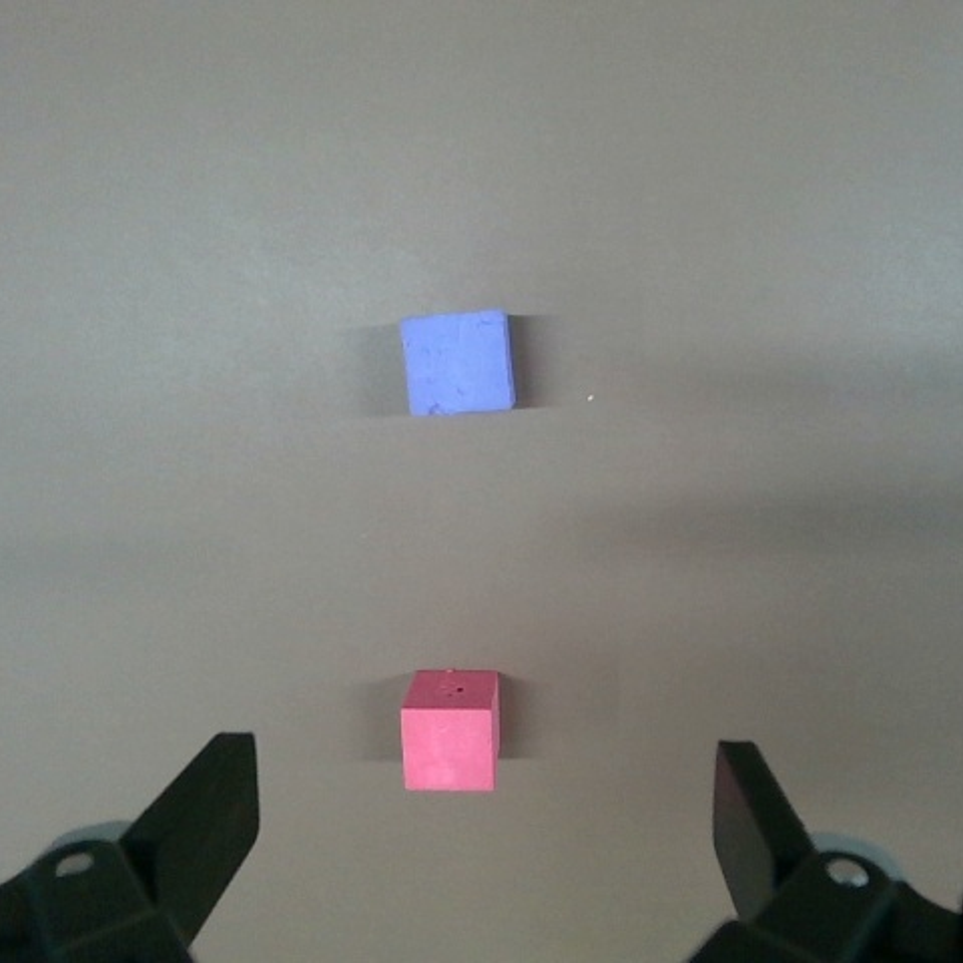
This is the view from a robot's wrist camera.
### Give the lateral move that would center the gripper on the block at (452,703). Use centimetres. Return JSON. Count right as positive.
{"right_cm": -4.6}

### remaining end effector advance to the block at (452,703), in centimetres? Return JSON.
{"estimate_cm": 34.3}

